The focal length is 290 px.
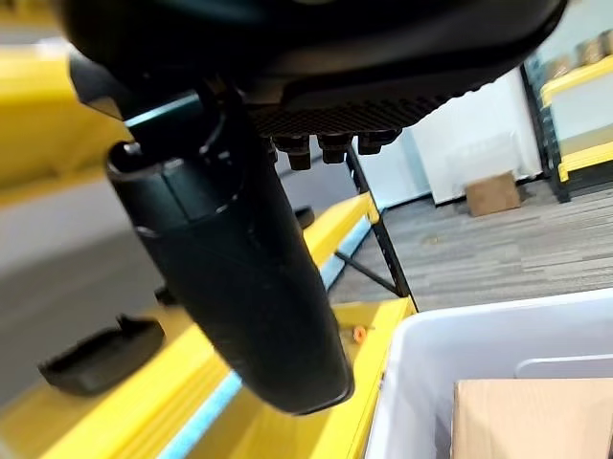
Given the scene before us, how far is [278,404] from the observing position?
0.082m

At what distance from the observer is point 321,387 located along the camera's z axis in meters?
0.082

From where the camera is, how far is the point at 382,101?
0.062m

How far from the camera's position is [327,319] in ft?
0.256

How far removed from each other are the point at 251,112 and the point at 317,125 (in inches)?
0.77

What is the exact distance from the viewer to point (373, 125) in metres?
0.077

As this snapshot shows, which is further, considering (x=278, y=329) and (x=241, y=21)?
(x=278, y=329)

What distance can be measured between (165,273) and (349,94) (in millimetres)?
53

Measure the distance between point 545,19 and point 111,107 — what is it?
75mm

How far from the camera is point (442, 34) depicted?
0.149 ft

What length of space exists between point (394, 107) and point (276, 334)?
0.059 metres

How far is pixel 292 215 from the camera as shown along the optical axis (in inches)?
2.80

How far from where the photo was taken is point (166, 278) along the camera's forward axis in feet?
0.200

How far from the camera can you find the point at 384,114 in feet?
0.228

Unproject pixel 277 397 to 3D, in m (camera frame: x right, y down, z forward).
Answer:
(-0.008, 0.043, 0.079)

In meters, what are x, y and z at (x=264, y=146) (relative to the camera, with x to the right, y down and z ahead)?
(-0.009, -0.021, 0.065)

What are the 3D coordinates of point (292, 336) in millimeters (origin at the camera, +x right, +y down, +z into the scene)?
(-3, 24, 70)

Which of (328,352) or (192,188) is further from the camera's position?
(328,352)

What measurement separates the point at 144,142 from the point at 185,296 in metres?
0.032

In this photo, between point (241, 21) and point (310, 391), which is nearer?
point (241, 21)

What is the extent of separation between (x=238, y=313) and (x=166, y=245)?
21 mm
